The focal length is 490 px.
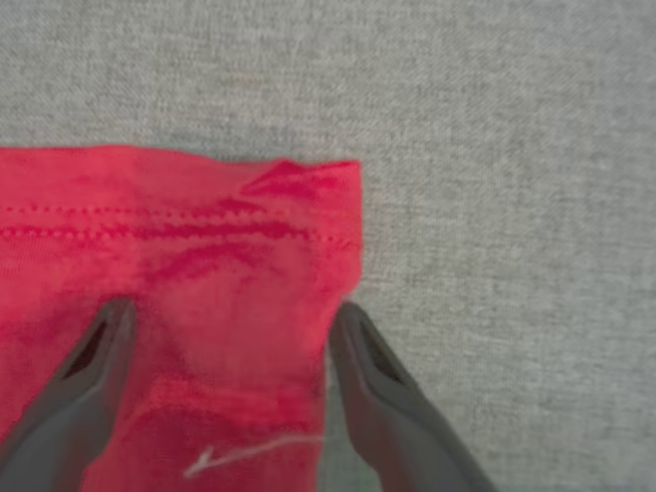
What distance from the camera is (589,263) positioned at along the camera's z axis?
0.108 m

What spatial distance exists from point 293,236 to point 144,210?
0.030 metres

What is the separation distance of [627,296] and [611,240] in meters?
0.011

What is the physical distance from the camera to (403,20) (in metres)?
0.107

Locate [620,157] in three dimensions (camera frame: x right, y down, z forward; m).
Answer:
(0.057, -0.017, 0.112)

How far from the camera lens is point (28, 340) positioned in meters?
0.088

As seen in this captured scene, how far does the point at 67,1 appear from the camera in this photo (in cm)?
9.3

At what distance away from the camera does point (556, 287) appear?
0.107 metres

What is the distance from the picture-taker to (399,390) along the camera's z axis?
0.081m

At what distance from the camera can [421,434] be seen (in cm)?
7.4

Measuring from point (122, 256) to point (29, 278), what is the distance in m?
0.020

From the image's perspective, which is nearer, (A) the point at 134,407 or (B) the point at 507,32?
(A) the point at 134,407

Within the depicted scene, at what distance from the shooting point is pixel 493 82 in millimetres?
109

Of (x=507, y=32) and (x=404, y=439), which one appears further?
(x=507, y=32)

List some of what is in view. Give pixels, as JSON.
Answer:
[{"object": "loose white thread", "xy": [245, 453]}]

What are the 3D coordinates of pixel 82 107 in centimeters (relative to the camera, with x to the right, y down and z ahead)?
(-4.9, -2.9, 9.3)

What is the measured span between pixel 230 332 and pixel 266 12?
0.065 metres
